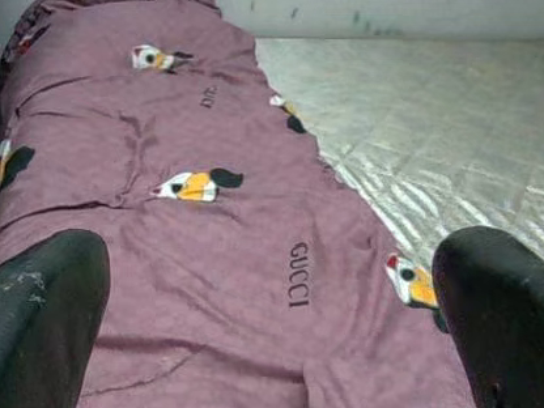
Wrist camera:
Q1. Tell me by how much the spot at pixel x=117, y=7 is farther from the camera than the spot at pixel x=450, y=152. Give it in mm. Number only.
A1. 207

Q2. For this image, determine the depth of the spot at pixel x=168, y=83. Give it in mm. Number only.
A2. 1039

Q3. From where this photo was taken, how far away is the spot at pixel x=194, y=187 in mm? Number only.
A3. 752

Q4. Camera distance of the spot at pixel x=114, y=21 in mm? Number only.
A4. 1153

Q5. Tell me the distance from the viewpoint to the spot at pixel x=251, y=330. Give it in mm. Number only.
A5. 543

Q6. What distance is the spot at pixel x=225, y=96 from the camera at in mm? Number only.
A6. 1015

